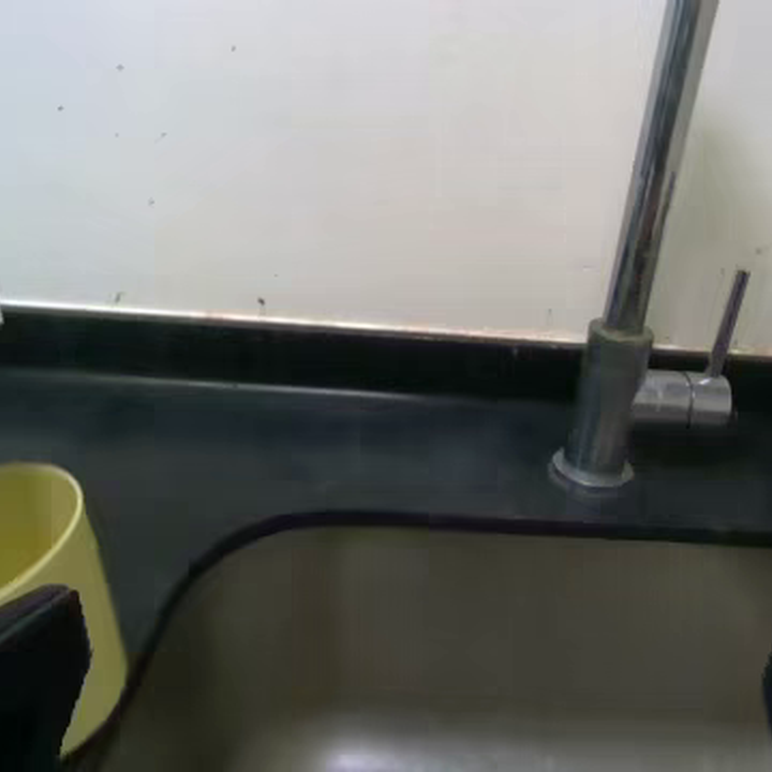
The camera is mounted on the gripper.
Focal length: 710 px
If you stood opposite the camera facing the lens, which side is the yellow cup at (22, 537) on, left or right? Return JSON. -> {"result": "right"}
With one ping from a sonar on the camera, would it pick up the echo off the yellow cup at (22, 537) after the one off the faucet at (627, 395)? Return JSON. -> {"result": "no"}
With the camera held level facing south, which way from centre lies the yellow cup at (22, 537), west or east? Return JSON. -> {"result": "east"}
